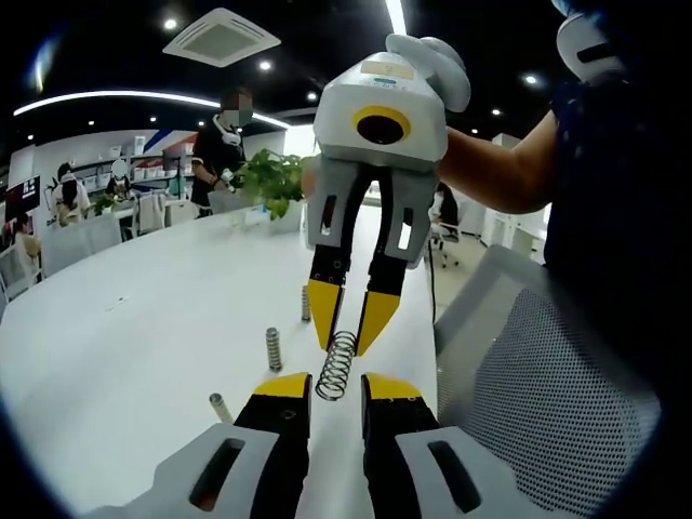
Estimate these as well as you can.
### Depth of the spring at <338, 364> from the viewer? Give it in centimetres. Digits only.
13

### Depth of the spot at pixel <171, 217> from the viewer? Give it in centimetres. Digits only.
223

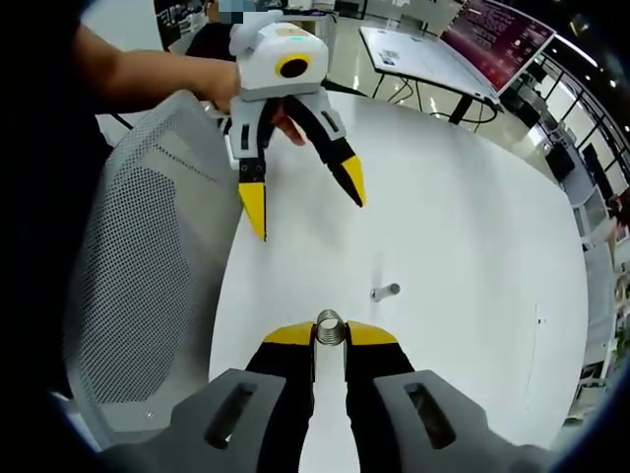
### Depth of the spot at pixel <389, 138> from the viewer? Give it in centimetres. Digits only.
35

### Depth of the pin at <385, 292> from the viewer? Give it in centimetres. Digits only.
20

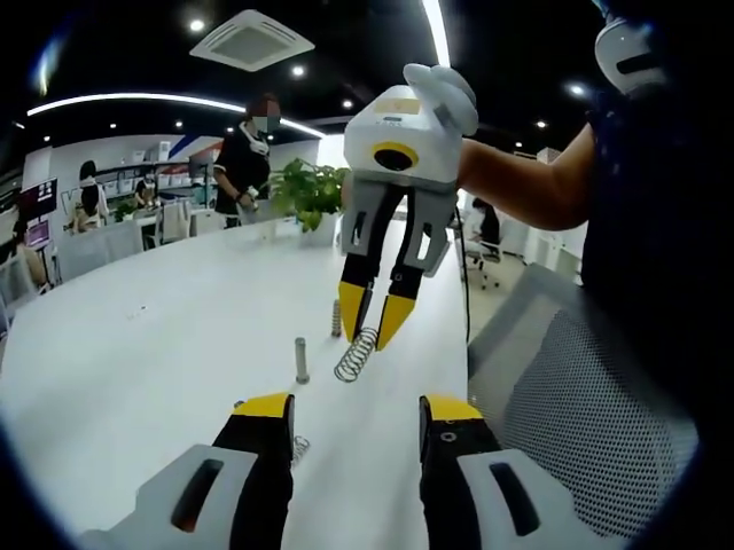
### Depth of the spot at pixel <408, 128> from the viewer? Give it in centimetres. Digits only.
11

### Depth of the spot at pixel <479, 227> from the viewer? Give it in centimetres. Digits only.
344

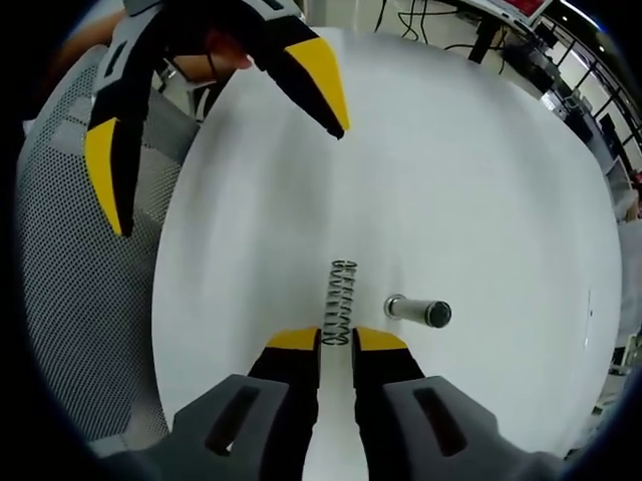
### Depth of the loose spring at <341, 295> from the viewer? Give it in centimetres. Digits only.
13

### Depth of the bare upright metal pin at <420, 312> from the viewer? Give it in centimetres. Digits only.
8

